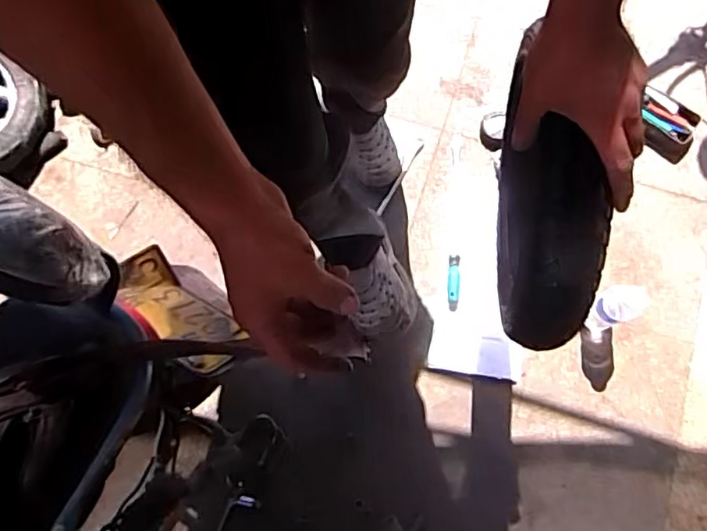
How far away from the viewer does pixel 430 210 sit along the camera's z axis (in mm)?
1221

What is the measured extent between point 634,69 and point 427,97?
888 mm

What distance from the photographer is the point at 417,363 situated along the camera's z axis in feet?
3.823

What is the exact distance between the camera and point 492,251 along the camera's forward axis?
45.61 inches

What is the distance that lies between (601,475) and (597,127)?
856 mm

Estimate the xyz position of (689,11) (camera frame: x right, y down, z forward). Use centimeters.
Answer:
(77.1, -58.3, 123.9)

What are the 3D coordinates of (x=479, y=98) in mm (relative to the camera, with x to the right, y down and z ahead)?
(283, -372, 1263)

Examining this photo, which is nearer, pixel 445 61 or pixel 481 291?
pixel 481 291

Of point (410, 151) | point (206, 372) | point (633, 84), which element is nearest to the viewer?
point (633, 84)

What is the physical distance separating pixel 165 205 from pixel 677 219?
1.087 m

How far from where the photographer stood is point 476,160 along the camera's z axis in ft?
4.021

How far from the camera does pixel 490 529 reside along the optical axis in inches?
42.42

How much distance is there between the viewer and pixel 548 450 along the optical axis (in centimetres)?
109.9

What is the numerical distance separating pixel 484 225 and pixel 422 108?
30.8cm

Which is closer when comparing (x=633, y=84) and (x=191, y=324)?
(x=633, y=84)

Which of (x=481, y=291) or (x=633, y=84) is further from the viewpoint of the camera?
(x=481, y=291)

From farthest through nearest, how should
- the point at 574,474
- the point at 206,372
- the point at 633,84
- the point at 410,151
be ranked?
1. the point at 410,151
2. the point at 574,474
3. the point at 206,372
4. the point at 633,84

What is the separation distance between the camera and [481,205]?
46.95 inches

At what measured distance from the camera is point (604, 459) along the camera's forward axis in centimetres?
108.3

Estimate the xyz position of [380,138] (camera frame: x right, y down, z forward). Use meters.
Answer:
(0.060, -0.266, 1.210)

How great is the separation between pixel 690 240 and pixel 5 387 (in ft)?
3.855

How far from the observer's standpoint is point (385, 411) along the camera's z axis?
1157 mm

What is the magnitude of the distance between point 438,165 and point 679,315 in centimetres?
57.4
